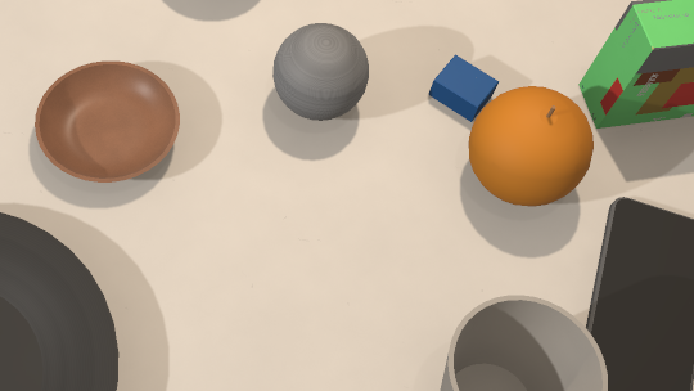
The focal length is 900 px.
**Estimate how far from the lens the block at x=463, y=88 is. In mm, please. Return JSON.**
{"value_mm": 653}

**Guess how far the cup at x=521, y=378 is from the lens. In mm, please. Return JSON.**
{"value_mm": 570}

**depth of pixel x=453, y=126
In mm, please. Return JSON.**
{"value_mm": 660}

